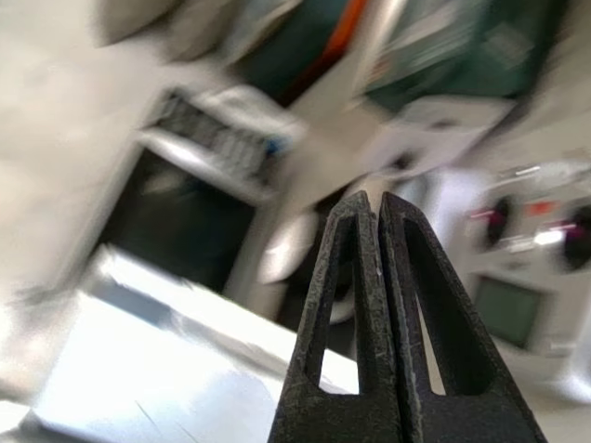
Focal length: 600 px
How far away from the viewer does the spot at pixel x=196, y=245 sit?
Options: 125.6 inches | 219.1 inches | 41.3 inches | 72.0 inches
41.3 inches
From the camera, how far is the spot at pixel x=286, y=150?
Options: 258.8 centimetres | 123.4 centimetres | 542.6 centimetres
123.4 centimetres
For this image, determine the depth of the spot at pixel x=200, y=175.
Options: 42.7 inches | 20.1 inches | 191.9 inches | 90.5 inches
42.7 inches
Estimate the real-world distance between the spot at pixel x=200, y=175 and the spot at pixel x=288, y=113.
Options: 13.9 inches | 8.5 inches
13.9 inches
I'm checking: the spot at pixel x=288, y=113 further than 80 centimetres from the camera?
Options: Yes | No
Yes
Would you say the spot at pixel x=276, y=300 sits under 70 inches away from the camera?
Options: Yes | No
Yes
